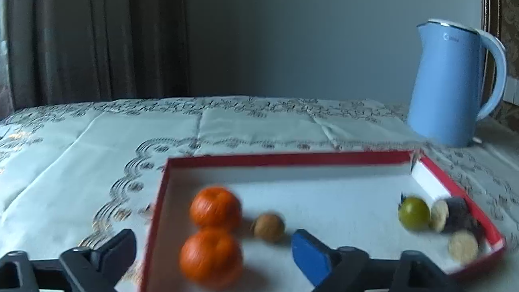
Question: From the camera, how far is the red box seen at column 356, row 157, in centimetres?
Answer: 33.0 centimetres from the camera.

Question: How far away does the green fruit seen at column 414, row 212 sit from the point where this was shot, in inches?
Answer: The camera is 9.3 inches from the green fruit seen at column 414, row 212.

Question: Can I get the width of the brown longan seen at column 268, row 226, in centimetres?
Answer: I'd say 2.8 centimetres.

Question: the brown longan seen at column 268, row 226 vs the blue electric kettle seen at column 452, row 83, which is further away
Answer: The blue electric kettle.

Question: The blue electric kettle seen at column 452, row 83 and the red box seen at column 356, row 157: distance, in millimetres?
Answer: I'd say 303 millimetres.

